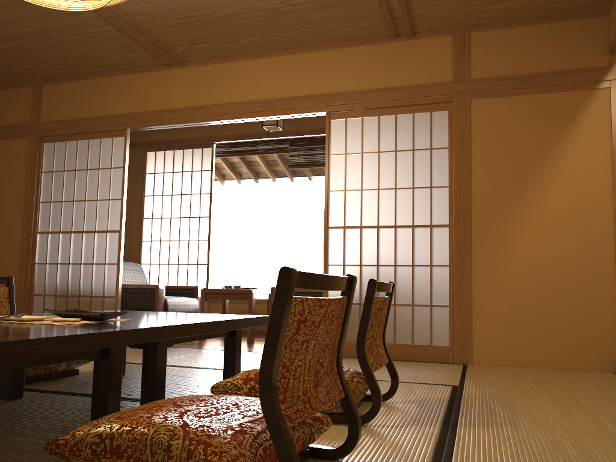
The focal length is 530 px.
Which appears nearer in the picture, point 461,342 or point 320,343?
point 320,343

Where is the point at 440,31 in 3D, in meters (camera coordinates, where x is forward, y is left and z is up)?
(4.07, -1.01, 1.60)

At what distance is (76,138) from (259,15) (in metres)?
2.29

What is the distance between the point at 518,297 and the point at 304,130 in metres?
3.30

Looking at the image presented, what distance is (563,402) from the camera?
249 cm

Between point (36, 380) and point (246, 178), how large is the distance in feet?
19.2

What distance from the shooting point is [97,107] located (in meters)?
5.00

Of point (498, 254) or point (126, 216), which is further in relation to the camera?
point (126, 216)

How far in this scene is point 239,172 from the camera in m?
8.12

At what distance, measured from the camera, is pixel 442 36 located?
4071 mm

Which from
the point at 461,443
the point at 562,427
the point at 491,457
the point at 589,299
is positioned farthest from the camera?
the point at 589,299

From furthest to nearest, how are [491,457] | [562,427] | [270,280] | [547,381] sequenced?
1. [270,280]
2. [547,381]
3. [562,427]
4. [491,457]

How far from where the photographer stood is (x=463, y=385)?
291 cm

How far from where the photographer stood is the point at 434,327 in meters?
6.78

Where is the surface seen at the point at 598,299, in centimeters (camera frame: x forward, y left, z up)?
(358, -195, -39)

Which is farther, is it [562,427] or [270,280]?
[270,280]

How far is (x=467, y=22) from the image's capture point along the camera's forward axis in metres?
3.95

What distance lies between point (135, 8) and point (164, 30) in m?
0.35

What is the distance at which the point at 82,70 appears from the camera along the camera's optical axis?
16.3 ft

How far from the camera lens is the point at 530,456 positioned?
165 cm

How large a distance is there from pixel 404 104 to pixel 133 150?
407cm

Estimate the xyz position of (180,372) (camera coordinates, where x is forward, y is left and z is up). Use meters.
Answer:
(3.15, 0.75, -0.77)

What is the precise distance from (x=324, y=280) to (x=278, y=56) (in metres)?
3.57
